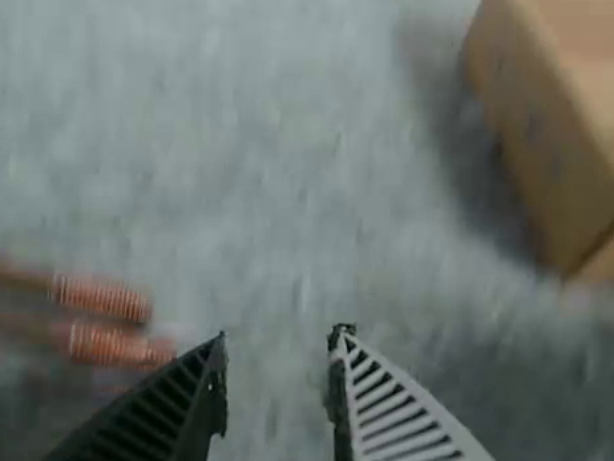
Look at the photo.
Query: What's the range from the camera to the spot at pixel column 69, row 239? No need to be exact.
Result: 0.20m
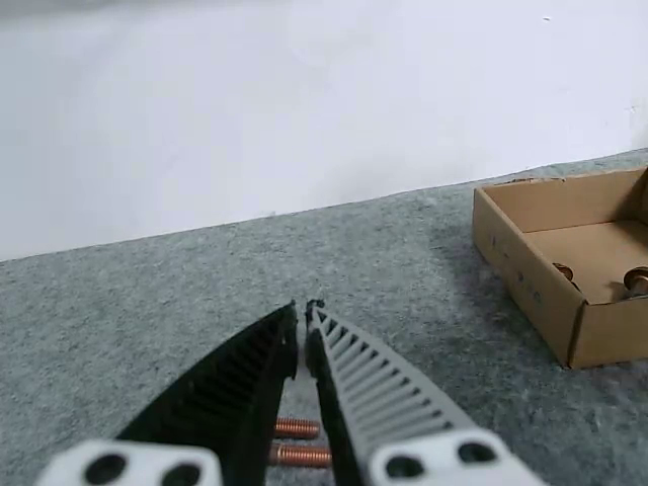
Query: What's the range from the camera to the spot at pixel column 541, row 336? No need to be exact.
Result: 0.30m
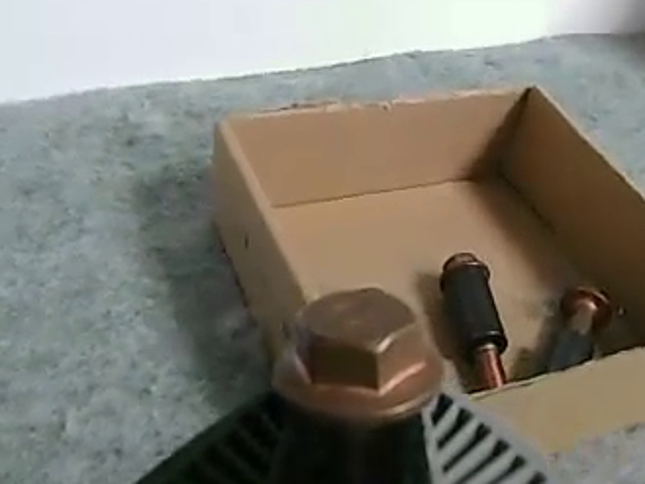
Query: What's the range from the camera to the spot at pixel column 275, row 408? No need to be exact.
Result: 0.12m
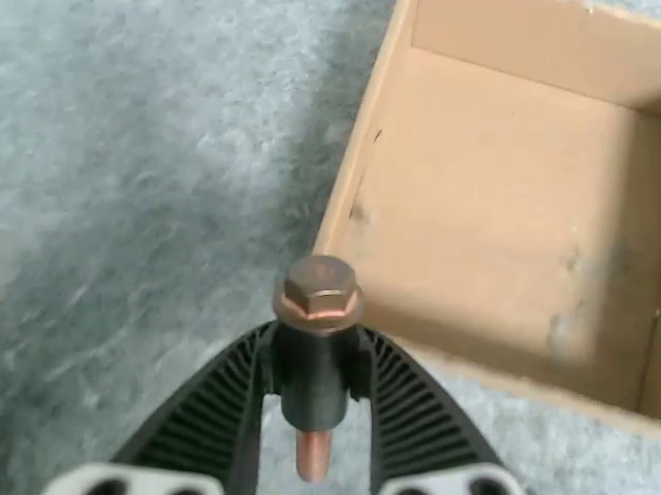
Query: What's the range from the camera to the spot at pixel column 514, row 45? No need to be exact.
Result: 0.22m
